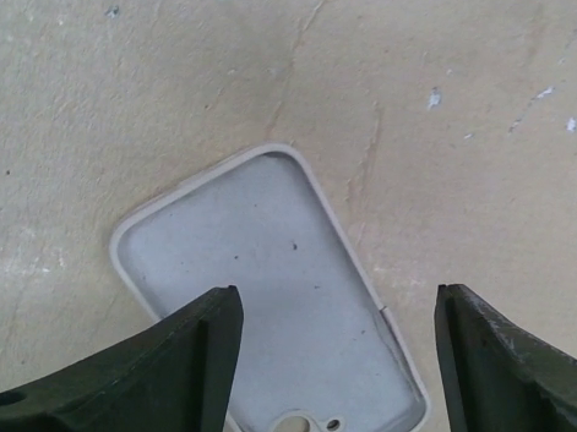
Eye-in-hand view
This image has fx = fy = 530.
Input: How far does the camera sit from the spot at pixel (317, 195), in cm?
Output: 19.8
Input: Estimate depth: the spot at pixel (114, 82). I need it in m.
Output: 0.182
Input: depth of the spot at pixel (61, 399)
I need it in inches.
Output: 3.1
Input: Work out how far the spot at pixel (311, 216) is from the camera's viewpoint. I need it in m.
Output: 0.208
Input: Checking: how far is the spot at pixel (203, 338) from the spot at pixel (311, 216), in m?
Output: 0.097
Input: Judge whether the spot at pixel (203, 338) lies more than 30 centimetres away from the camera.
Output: no
